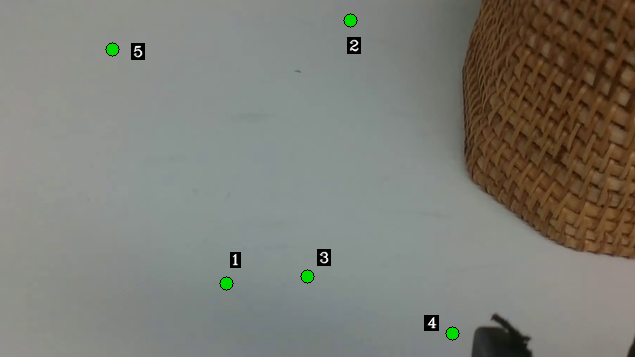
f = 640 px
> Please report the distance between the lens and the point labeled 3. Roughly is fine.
10 inches
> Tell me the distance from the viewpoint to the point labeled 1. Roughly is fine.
10 inches
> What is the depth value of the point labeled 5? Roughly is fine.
14 inches
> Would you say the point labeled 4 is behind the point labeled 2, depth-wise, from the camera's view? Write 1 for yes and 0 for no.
0
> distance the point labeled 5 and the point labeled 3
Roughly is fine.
7 inches
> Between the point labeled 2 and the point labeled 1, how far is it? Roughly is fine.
8 inches
